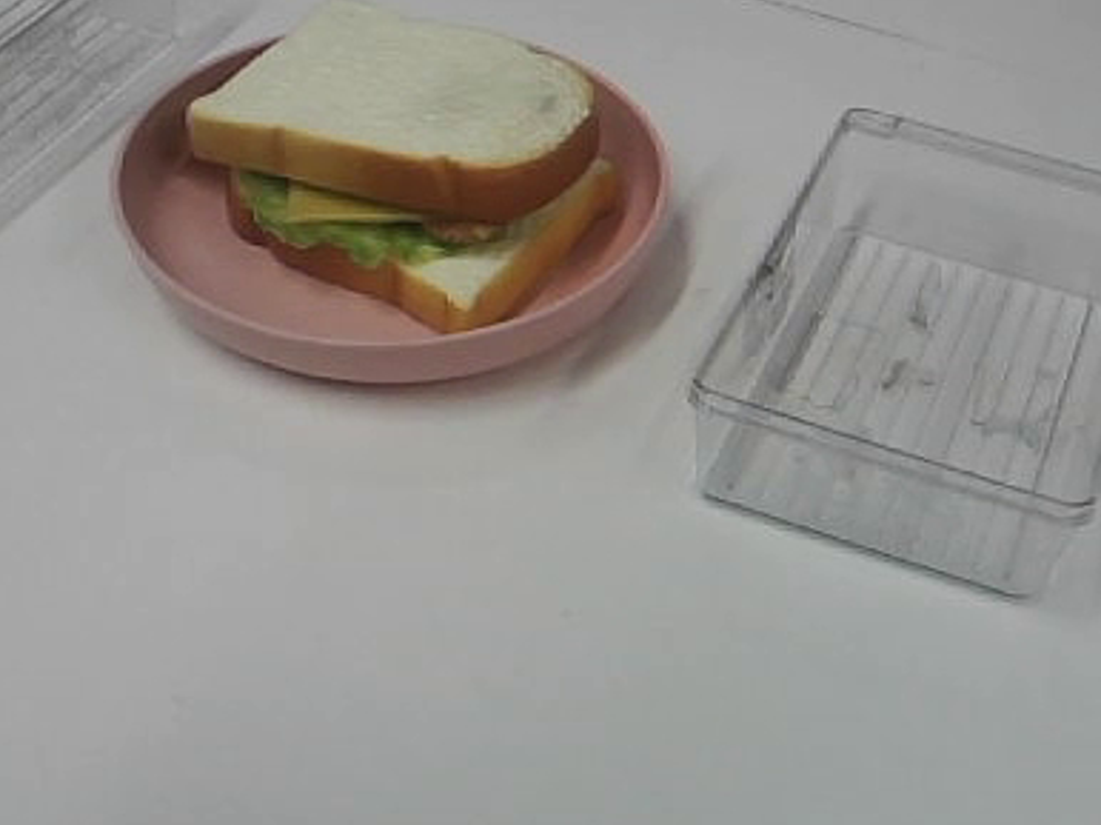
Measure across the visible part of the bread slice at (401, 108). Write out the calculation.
Physical size: about 13.3 cm
Edges: (241, 71), (594, 154)
Size in pixels = sqrt((594 - 241)^2 + (154 - 71)^2) = 363 px
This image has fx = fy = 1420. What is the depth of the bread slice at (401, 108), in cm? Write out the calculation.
Depth = focal length * physical size / size in pixels = 1420 * 13.3 / 363 = 52.0 cm
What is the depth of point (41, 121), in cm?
59.3
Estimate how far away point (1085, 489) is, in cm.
50.4
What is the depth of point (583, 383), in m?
0.519
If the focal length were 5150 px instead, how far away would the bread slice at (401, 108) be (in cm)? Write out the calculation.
Depth = focal length * physical size / size in pixels = 5150 * 13.3 / 363 = 188.7 cm
